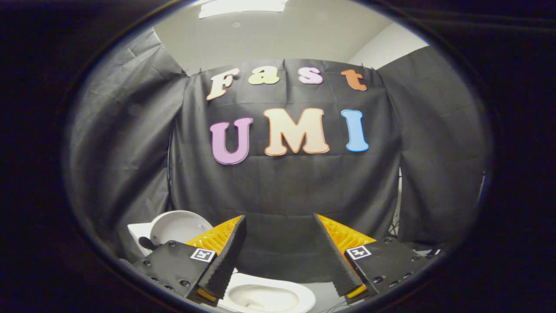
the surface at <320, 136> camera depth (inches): 29.2
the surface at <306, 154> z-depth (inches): 29.0
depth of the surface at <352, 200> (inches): 27.5
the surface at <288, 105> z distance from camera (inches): 31.0
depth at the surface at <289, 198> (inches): 28.5
